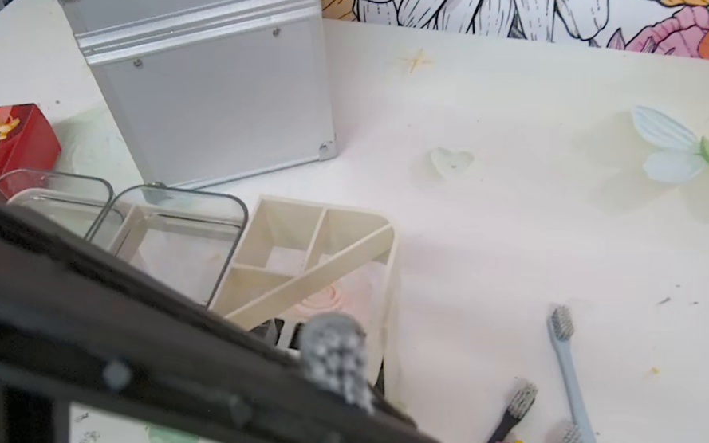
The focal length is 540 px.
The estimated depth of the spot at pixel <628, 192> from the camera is 41.7 cm.
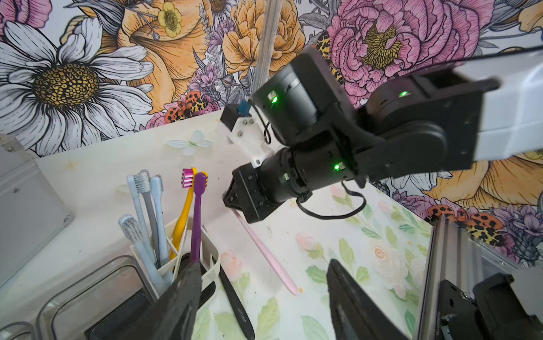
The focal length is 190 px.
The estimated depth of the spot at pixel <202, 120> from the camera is 62.9 cm.
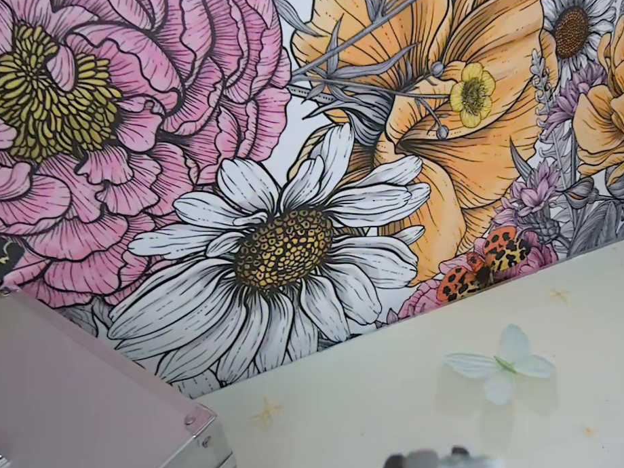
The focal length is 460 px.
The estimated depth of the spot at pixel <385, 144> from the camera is 47.2 cm.
